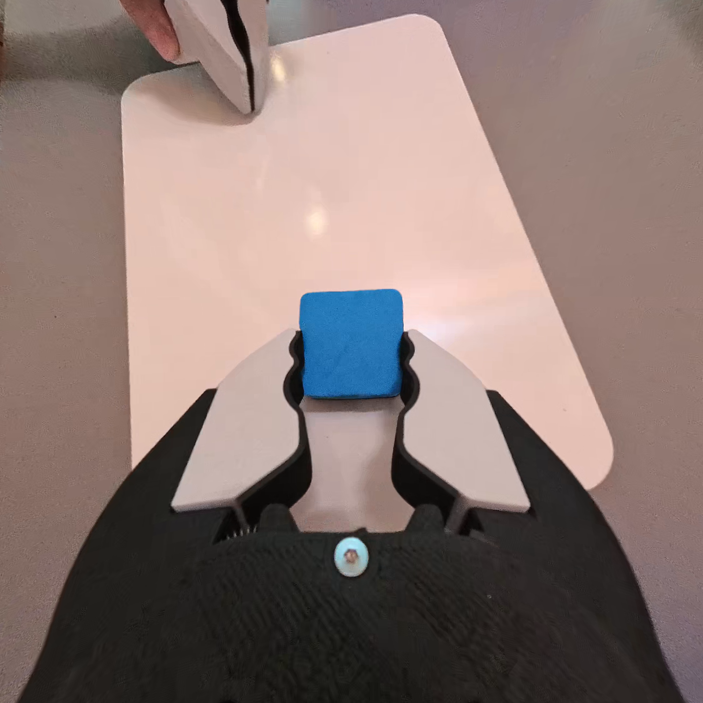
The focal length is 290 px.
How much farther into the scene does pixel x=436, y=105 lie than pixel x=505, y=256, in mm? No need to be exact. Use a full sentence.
The front-to-back separation from pixel x=505, y=256 back to pixel x=436, y=105 is 29 mm.

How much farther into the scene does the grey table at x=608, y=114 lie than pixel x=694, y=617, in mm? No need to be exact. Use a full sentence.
The front-to-back separation from pixel x=694, y=617 back to the grey table at x=608, y=114 is 62 mm.

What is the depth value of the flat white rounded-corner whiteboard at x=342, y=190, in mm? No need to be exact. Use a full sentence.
The flat white rounded-corner whiteboard at x=342, y=190 sits 180 mm from the camera.

